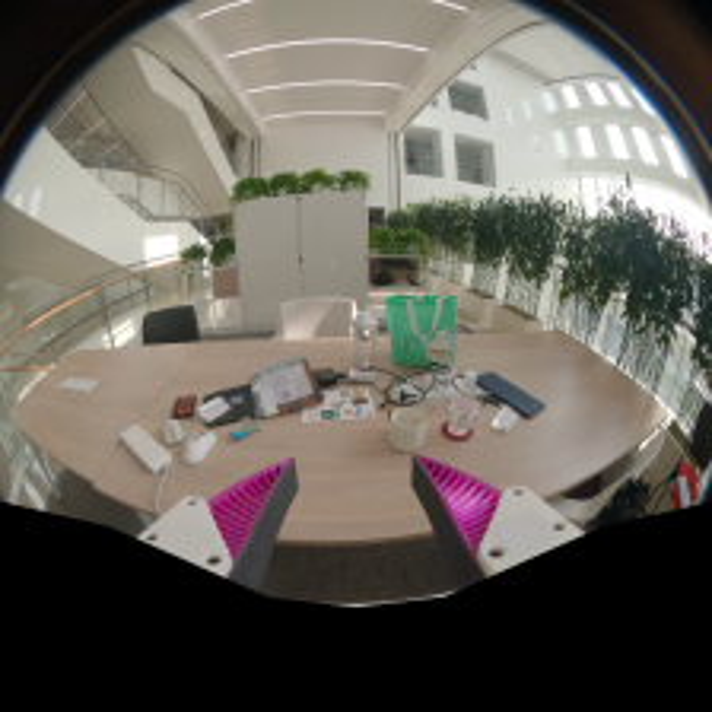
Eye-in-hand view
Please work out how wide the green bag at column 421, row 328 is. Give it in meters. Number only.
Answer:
0.240
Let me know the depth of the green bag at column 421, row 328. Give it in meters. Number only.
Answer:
0.953
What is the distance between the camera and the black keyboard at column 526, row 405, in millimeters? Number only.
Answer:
744
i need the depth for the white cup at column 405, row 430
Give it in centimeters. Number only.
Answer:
59.9
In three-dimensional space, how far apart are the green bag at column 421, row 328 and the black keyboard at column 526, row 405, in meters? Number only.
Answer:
0.445
